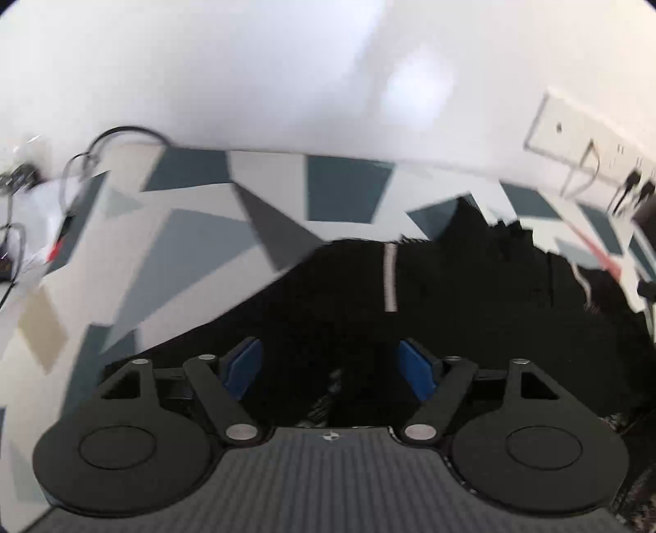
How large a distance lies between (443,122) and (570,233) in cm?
23.5

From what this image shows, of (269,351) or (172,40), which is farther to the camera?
(172,40)

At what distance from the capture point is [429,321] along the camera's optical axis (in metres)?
0.214

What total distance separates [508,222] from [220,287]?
31.9 cm

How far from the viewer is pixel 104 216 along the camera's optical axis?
27.1cm

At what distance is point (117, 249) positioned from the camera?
0.248 m

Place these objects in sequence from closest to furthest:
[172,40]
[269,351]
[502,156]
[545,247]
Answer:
[269,351] < [172,40] < [545,247] < [502,156]

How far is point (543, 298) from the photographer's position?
0.778 ft

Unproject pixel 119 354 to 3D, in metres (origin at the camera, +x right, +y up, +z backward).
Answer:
(-0.163, -0.066, -0.189)

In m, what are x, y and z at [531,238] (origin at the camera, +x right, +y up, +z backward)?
(0.211, 0.033, -0.273)

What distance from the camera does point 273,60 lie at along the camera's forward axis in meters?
0.274

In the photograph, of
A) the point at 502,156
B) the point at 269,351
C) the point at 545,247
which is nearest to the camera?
the point at 269,351

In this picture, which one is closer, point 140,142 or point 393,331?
point 393,331

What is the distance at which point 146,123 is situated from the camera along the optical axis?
31.5 centimetres

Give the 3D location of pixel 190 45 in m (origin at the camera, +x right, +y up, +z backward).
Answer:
(-0.157, 0.249, -0.247)

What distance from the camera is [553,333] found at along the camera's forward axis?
21.1cm

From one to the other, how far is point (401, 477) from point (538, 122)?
1.457 ft

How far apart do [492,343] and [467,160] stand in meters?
0.271

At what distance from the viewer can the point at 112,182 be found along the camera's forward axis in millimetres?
297

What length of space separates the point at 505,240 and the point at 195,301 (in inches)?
11.21

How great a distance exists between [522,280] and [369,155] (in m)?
0.238

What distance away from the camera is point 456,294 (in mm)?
229

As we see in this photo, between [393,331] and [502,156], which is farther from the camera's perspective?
[502,156]
